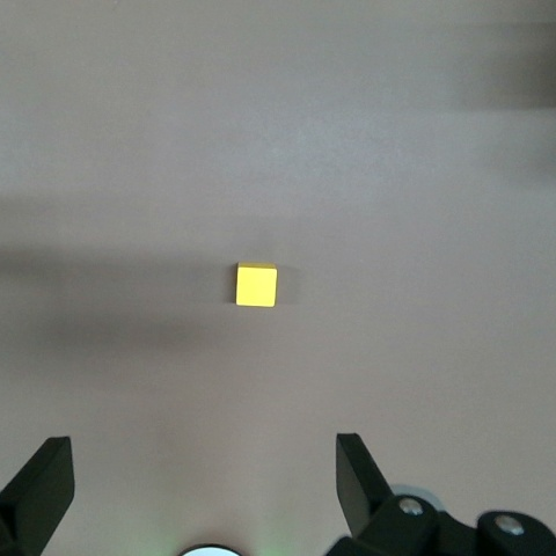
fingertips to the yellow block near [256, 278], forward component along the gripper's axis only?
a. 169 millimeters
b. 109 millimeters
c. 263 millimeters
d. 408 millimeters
d
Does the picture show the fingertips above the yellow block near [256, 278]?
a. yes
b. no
b
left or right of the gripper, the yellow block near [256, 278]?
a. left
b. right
b
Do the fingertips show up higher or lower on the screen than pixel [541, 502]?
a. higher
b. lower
a
